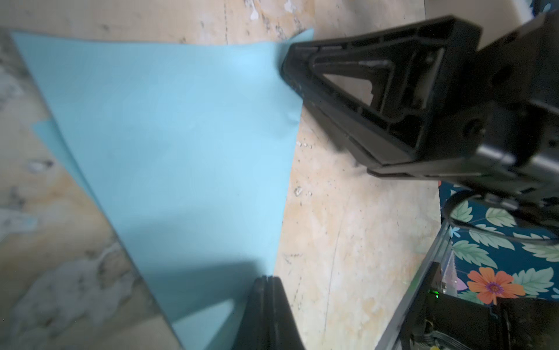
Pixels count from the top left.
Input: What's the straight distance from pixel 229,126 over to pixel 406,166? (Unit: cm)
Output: Roughly 9 cm
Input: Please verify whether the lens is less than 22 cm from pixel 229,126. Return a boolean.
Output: True
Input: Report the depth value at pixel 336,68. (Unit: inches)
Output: Roughly 5 in
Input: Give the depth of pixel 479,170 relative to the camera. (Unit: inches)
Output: Roughly 3 in
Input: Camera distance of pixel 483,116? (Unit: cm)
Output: Roughly 7 cm
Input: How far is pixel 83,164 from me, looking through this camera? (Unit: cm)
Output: Roughly 6 cm
